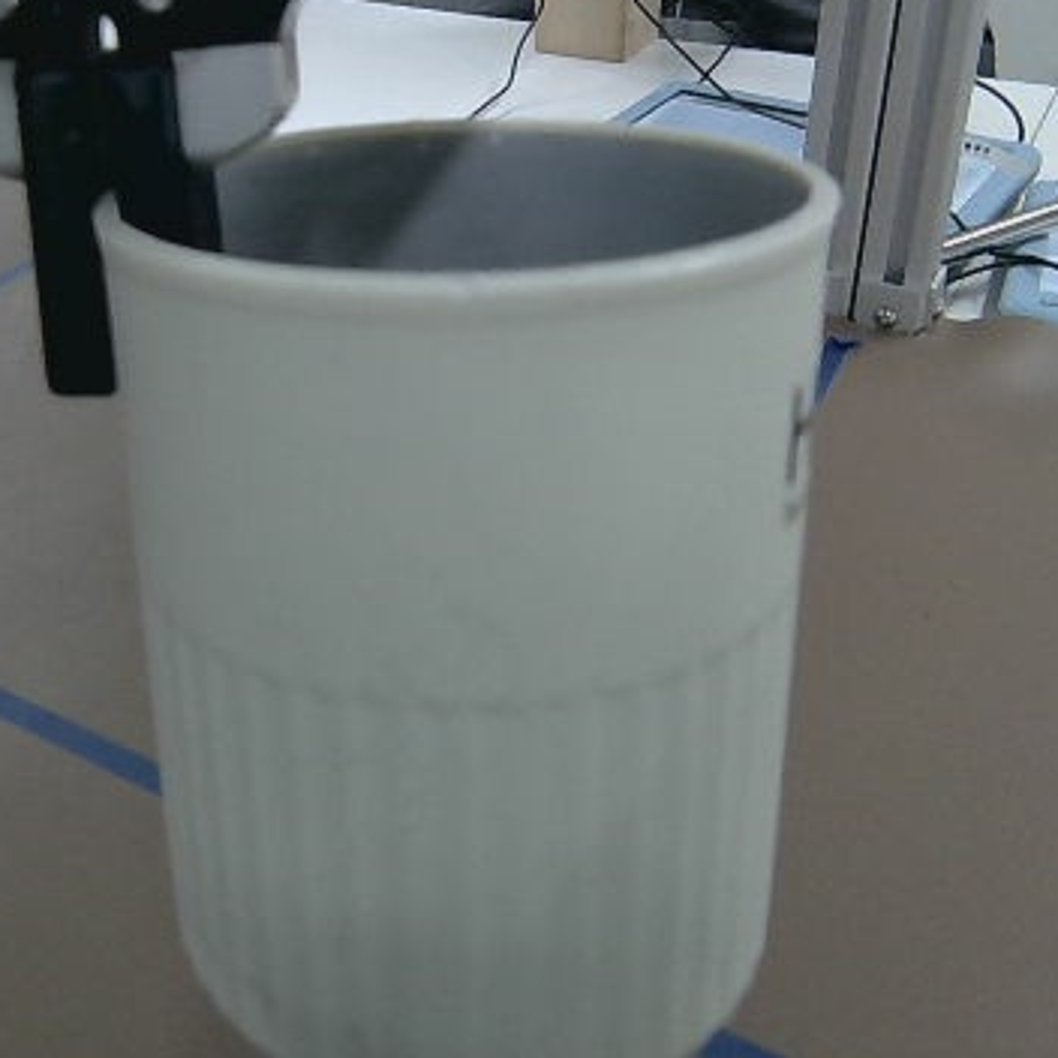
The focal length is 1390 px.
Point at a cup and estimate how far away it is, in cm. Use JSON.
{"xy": [467, 428], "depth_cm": 12.6}
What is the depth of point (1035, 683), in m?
0.438
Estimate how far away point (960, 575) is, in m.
0.487
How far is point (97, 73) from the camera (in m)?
0.151
